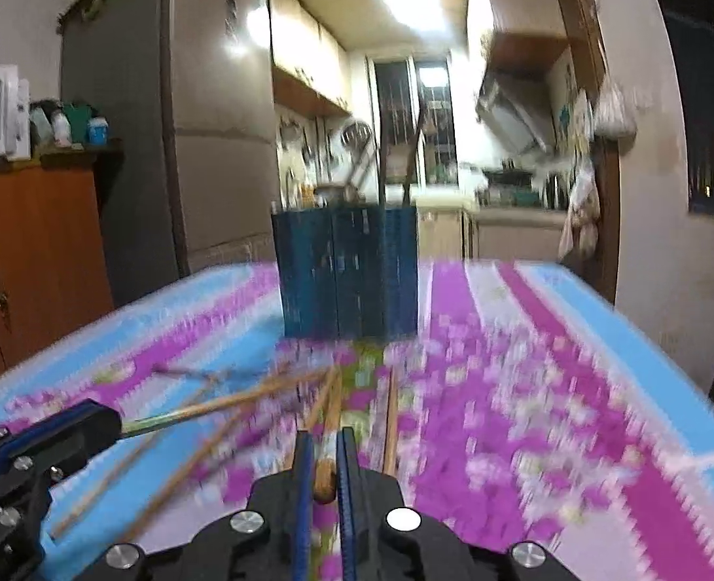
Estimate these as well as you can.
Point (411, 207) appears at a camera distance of 37.5 cm.
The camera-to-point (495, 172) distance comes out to 226.8 cm.
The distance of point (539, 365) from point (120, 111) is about 126.1 cm.
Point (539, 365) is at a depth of 33.3 cm.
